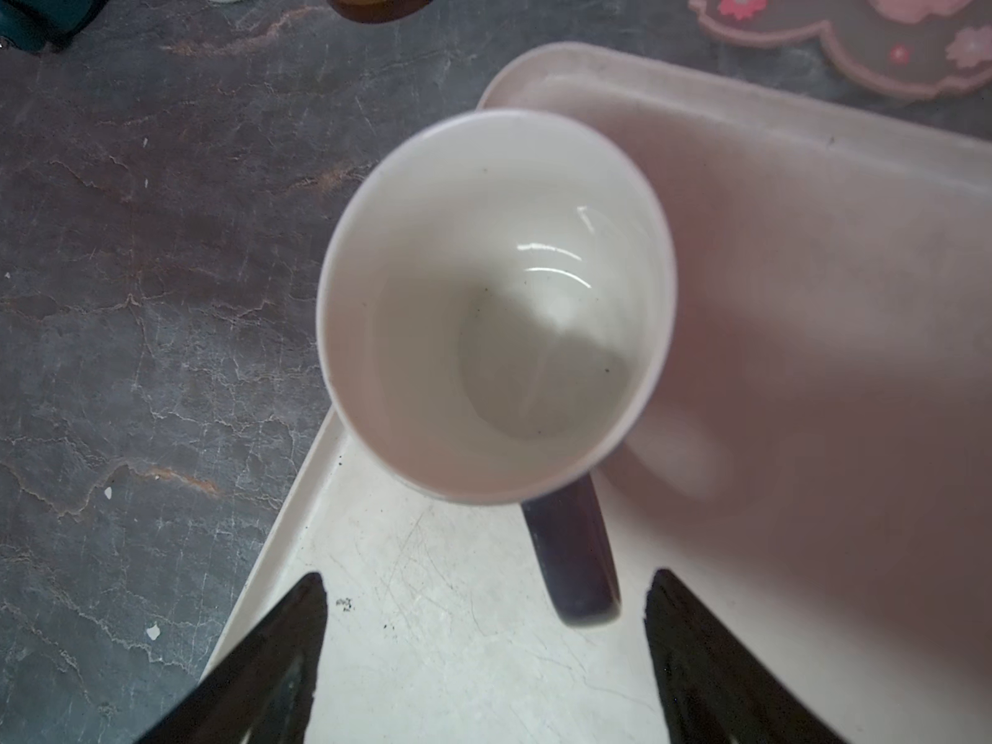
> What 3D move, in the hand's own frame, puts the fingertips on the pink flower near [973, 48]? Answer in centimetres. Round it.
17 centimeters right, then 12 centimeters up, then 12 centimeters forward
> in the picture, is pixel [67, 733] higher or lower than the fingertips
lower
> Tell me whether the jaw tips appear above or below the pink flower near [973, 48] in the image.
below
